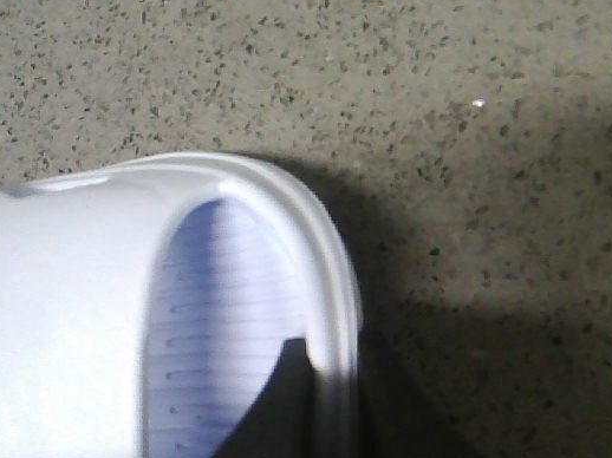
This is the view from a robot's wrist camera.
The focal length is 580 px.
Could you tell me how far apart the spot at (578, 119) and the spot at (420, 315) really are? Just about 6.2 cm.
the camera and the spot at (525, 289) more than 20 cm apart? No
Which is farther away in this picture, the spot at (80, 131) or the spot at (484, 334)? That would be the spot at (80, 131).
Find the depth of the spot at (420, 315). Its depth is about 14.6 cm.
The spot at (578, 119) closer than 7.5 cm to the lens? No
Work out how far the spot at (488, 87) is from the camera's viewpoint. It's 15.0 cm away.
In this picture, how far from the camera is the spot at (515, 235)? Estimated at 14.0 cm.
